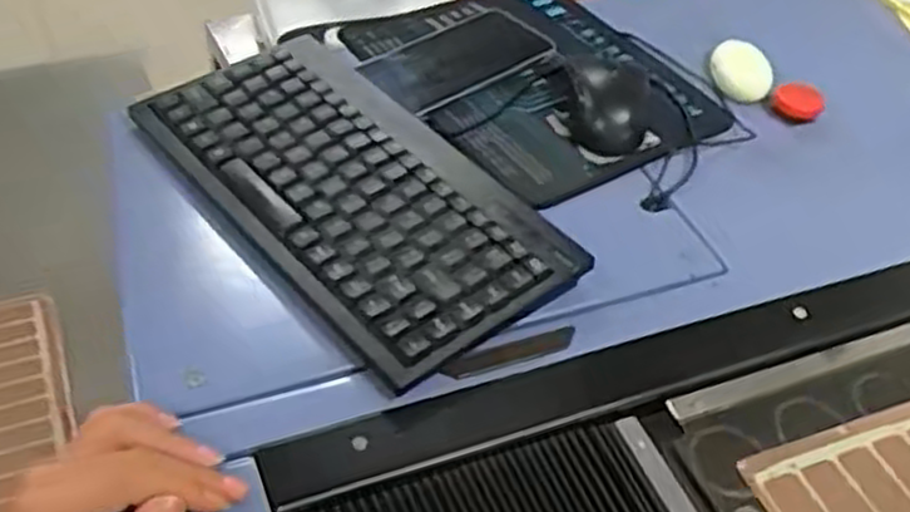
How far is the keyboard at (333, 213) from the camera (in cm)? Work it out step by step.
Opposite edges: (233, 64), (494, 334)
Actual span ≈ 23.5 cm
Span in pixels = √((494 - 233)² + (334 - 64)²) = 376 px
Focal length ≈ 930 px
Distance = focal length × actual span / span in pixels = 930 × 23.5 / 376 = 58.1 cm
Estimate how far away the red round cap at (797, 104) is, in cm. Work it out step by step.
Opposite edges: (769, 101), (825, 101)
Actual span ≈ 4.5 cm
Span in pixels = 825 - 769 = 56 px
Distance = focal length × actual span / span in pixels = 930 × 4.5 / 56 = 74.7 cm
